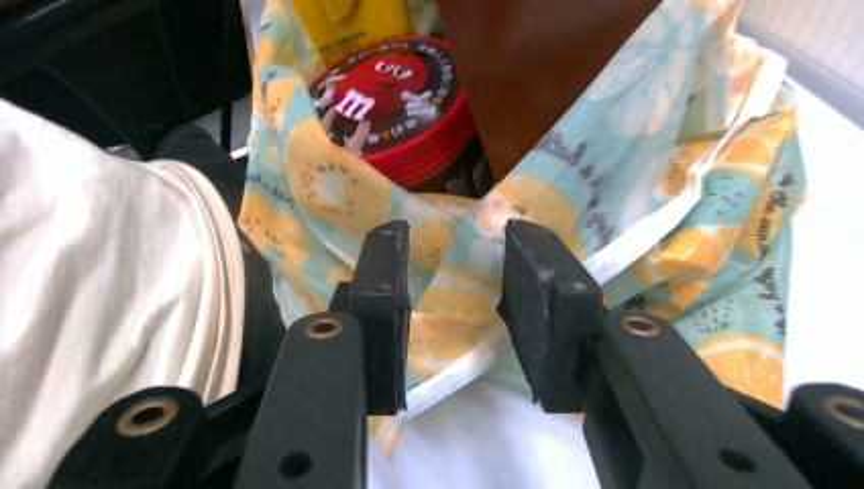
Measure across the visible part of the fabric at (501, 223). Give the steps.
Real span ≈ 19.6 cm
Edges: (239, 223), (787, 223)
Apparent span = 787 - 239 = 548 px
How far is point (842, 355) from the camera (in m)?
0.14
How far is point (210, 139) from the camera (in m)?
0.38
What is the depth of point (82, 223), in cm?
21.3
